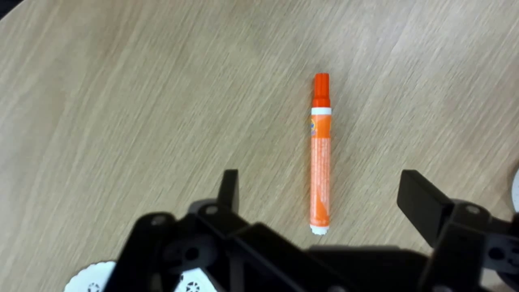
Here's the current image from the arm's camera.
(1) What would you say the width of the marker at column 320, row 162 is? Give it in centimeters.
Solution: 1.6 cm
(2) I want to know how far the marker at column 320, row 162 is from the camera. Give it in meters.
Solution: 0.238 m
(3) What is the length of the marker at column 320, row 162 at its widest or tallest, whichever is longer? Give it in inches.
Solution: 5.2 in
